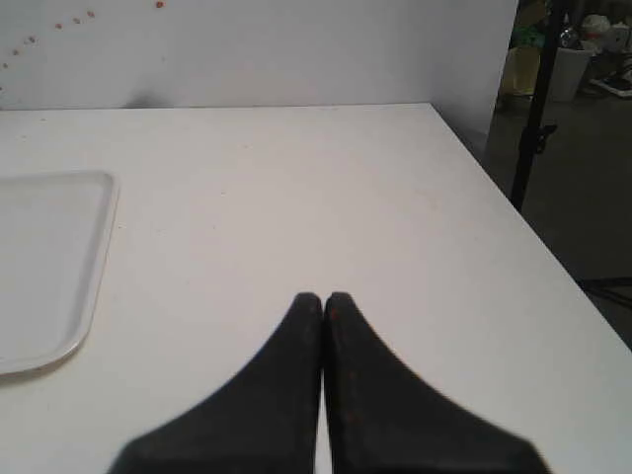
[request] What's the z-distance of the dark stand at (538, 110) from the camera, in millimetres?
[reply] 770 mm.
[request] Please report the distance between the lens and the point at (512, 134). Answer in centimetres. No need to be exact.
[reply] 242 cm.
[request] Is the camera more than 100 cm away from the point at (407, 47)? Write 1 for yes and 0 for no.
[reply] 0
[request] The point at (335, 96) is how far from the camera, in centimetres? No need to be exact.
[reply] 70 cm.
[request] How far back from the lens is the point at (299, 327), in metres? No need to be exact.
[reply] 0.10 m.
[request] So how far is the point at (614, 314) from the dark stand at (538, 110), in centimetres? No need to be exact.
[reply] 61 cm.
